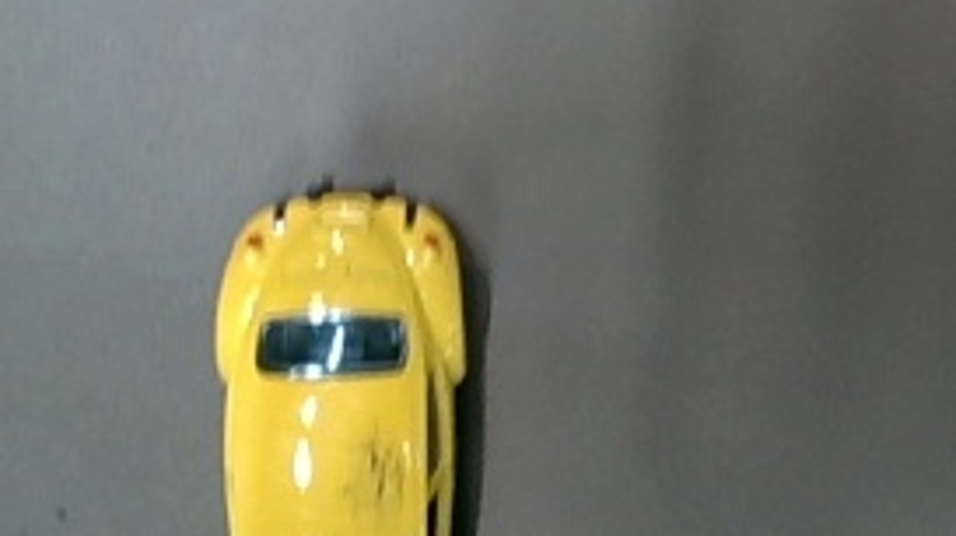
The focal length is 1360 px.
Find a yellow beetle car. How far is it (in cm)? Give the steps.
Position in the image: (341, 460)
Opposite edges: (227, 462), (462, 458)
Apparent size = sqrt((462 - 227)**2 + (462 - 458)**2) = 235 px
Real size ~ 4.3 cm
Distance = focal length * real size / apparent size = 1360 * 4.3 / 235 = 24.9 cm
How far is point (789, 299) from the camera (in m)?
0.274
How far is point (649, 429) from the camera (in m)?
0.276
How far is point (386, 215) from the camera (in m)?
0.252
